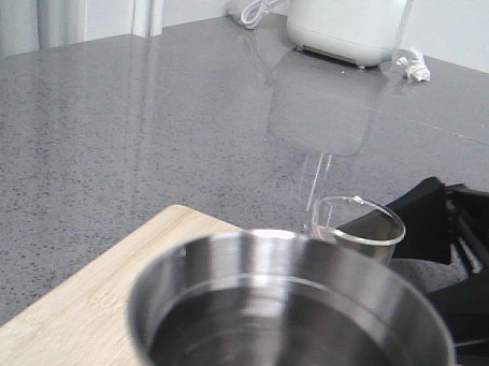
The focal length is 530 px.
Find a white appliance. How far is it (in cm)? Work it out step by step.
Location: (355, 31)
Endpoints: (288, 33), (401, 33)
Apparent span = 401 - 288 = 113 px
True span: about 20.6 cm
Distance = focal length * true span / apparent span = 530 * 20.6 / 113 = 96.6 cm
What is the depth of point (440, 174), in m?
0.592
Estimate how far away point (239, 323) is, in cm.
9.9
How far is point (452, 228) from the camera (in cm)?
32.1
